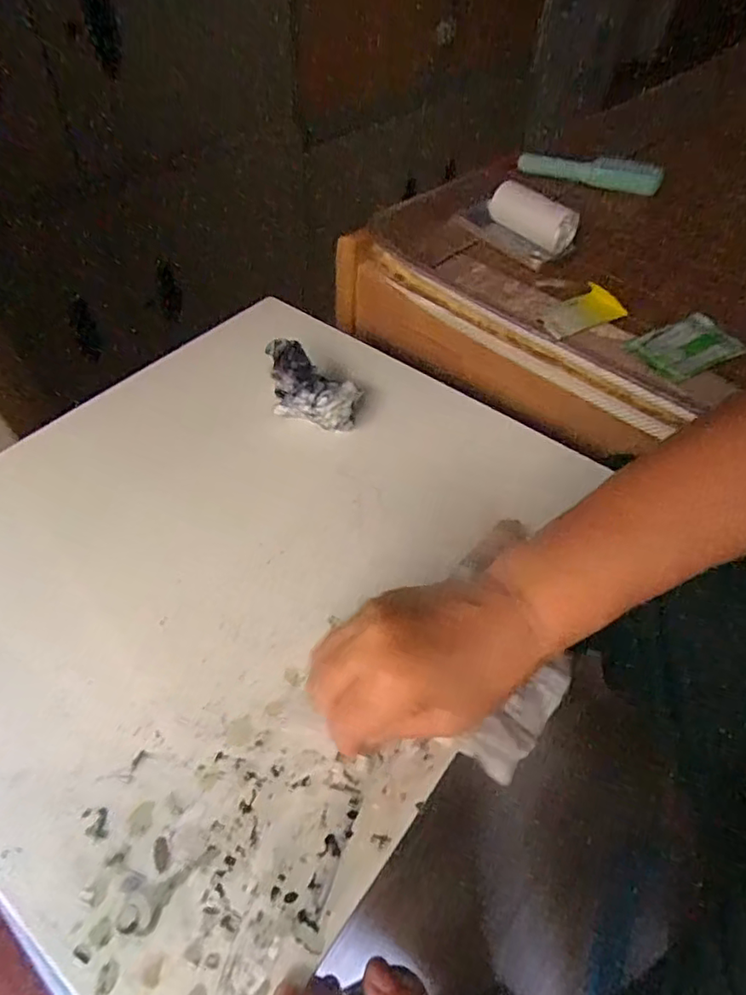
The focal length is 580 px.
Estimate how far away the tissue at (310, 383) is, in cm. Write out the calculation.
Endpoints: (273, 389), (363, 390)
Physical size ≈ 7.2 cm
Apparent size = sqrt((363 - 273)^2 + (390 - 389)^2) = 90 px
Depth = focal length * physical size / apparent size = 580 * 7.2 / 90 = 46.4 cm
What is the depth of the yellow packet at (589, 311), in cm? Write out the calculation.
Endpoints: (541, 323), (616, 298)
Physical size ≈ 7.9 cm
Apparent size = sqrt((616 - 541)^2 + (323 - 298)^2) = 79 px
Depth = focal length * physical size / apparent size = 580 * 7.9 / 79 = 58.0 cm
